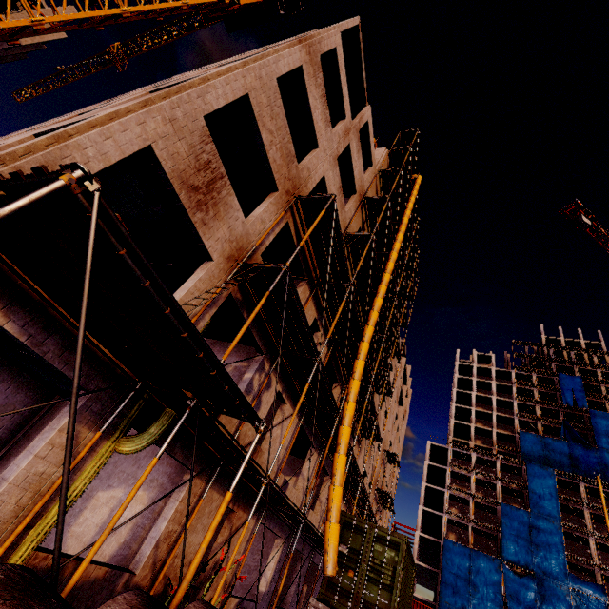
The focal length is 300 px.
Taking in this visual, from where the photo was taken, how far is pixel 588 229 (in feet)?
213

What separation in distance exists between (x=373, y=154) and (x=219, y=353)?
16.7 m

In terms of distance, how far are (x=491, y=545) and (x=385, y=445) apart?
30.3 m

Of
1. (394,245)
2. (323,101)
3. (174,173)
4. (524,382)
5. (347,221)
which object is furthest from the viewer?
(524,382)

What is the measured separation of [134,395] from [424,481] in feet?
214

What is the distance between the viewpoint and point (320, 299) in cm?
1458

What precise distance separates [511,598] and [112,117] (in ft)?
218

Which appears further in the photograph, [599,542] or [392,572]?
[599,542]

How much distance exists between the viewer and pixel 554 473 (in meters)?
51.9

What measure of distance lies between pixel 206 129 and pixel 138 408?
6.60m

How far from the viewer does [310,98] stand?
11898mm

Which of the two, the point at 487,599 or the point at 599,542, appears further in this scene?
the point at 599,542

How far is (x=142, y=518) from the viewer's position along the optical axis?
8.02 m

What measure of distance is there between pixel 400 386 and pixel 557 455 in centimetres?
4014

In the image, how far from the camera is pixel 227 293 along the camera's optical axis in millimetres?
8625

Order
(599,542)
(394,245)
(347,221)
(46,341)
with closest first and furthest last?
(46,341) < (347,221) < (394,245) < (599,542)

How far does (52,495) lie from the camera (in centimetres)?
514

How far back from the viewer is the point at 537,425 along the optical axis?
6319 cm

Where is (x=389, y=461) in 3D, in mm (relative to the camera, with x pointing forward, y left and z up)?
(36156, -10112, -18587)

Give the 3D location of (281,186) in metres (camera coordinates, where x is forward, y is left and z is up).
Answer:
(10.59, 0.81, 4.09)

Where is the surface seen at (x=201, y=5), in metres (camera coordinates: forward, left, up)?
(23.06, 7.82, 22.67)

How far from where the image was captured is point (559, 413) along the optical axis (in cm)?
6344

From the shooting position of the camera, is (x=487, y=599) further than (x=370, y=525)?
Yes
